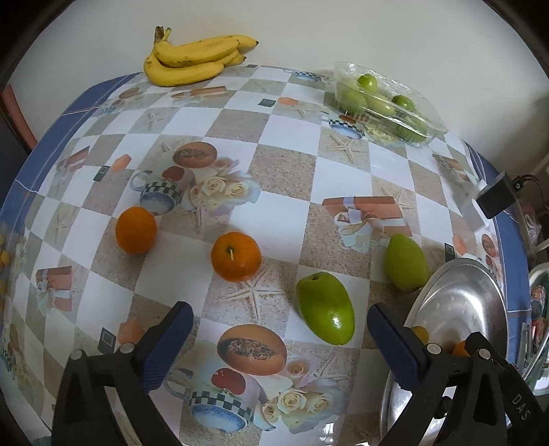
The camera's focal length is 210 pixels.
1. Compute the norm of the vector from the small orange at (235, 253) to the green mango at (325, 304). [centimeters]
6.8
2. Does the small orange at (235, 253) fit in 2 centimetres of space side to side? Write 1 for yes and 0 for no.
0
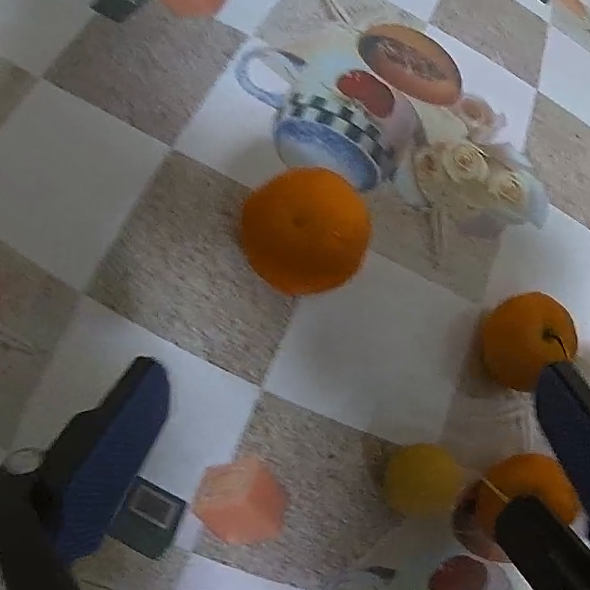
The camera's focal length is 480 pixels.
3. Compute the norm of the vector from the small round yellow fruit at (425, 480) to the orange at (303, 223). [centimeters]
8.8
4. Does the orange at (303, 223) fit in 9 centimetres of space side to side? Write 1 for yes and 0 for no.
1
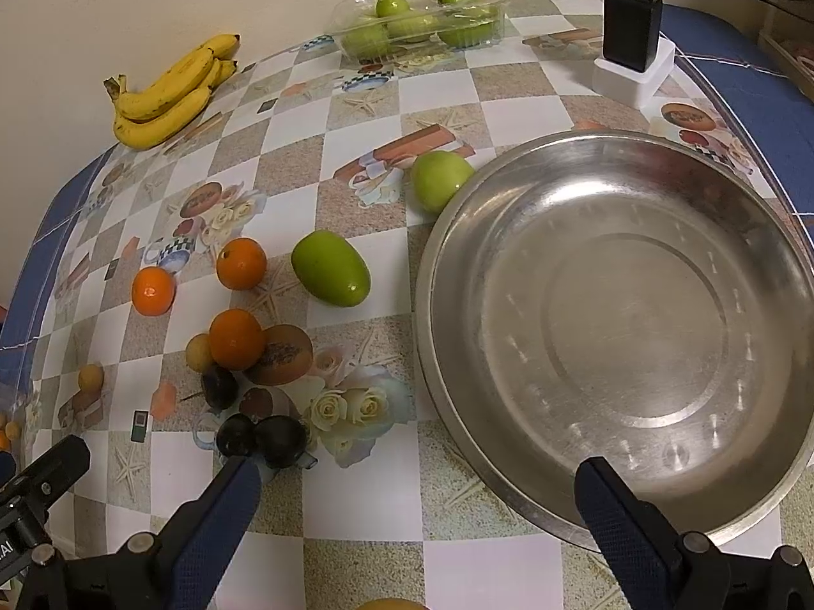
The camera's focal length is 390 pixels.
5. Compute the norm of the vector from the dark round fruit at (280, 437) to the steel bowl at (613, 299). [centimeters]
19.2
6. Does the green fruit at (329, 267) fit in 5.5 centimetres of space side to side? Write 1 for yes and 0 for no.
1
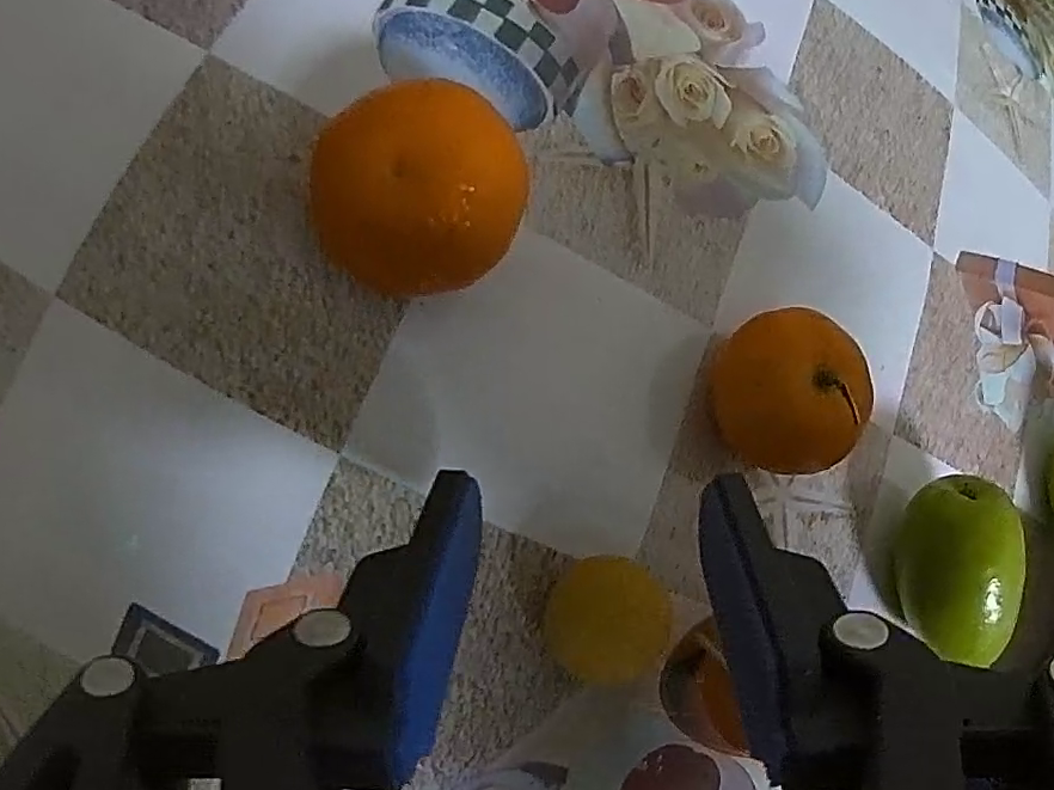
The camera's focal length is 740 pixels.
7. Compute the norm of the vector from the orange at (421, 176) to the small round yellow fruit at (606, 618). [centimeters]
8.6
